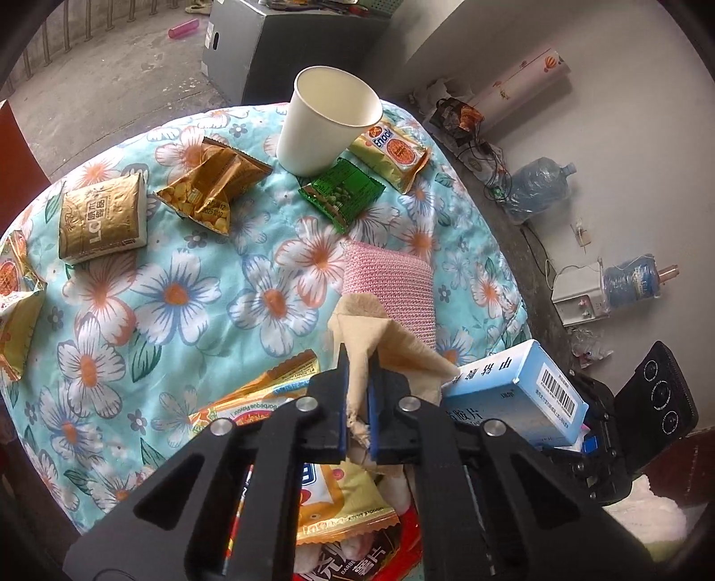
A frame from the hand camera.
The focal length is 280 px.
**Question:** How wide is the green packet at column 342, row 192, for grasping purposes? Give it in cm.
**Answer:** That'd be about 5.0 cm.

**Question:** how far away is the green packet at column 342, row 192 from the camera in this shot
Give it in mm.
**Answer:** Its depth is about 228 mm.

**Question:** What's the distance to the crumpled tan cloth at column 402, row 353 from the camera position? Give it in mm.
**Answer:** Somewhere near 126 mm.

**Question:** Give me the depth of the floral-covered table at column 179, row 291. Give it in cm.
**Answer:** I'd estimate 15.7 cm.

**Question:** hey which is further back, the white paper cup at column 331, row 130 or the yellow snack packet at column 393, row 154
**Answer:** Probably the yellow snack packet.

